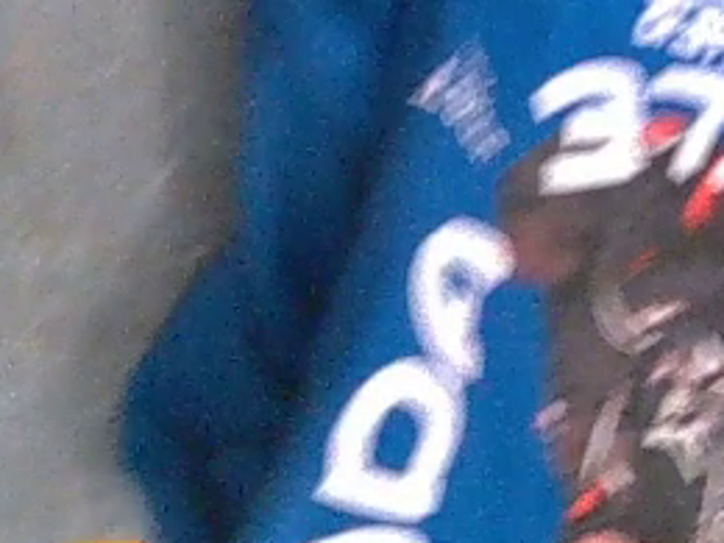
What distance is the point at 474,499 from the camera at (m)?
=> The point at 474,499 sits 0.226 meters from the camera.
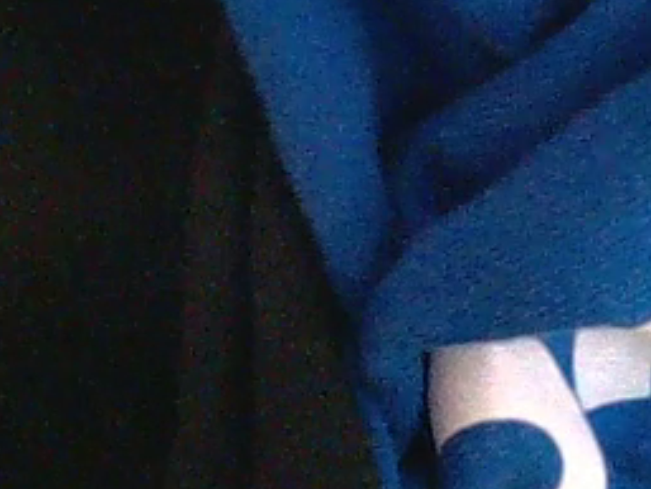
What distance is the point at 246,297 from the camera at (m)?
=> The point at 246,297 sits 0.080 meters from the camera.
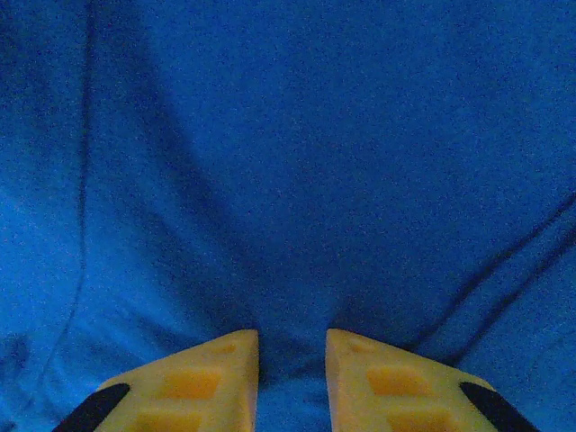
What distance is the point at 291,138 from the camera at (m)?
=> The point at 291,138 sits 0.071 meters from the camera.
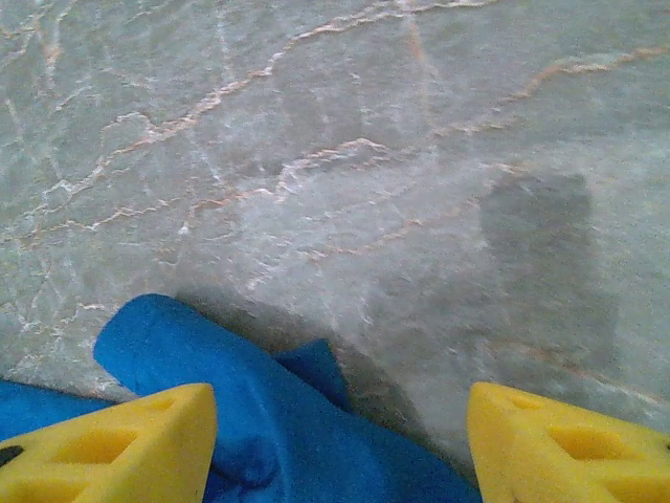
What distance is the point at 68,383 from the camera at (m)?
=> The point at 68,383 sits 0.201 meters from the camera.
